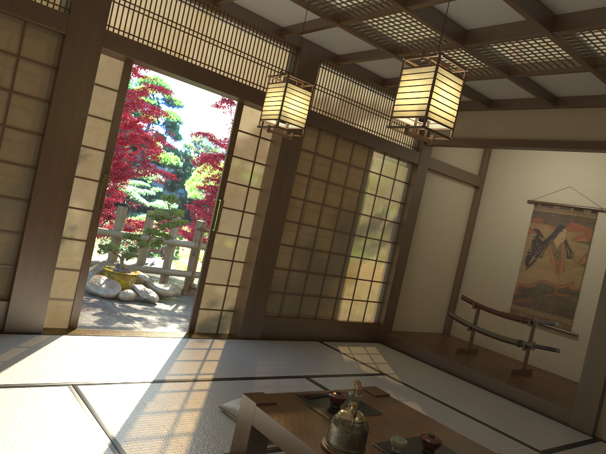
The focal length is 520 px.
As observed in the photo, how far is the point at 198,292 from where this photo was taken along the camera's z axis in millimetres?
4993

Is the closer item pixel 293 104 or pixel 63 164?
pixel 293 104

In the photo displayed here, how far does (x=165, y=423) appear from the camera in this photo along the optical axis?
294 cm

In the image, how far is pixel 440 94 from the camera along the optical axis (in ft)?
7.97

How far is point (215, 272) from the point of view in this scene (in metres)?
5.08

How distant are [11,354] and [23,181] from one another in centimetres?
125

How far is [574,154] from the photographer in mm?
6382

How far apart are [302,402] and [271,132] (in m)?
1.68

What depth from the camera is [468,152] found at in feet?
23.2

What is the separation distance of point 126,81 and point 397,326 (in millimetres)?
4339

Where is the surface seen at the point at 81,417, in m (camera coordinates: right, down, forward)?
(-1.18, 1.01, 2.79)

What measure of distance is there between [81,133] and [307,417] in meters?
2.73

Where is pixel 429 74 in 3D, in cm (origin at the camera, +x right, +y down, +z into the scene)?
(58, -70, 242)

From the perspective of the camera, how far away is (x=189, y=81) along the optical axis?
14.8 feet

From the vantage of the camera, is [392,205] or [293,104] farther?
[392,205]

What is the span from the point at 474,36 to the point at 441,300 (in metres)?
4.01

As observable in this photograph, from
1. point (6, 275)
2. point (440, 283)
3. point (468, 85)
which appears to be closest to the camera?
point (6, 275)

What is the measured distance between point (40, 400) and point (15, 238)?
149cm

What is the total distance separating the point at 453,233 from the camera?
7.13 metres

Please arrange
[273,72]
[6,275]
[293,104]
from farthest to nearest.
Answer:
[273,72]
[6,275]
[293,104]

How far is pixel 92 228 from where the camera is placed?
4300 millimetres

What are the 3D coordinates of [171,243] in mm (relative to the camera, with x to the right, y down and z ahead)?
(-1858, 239, 7440)

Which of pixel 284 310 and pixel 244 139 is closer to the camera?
pixel 244 139
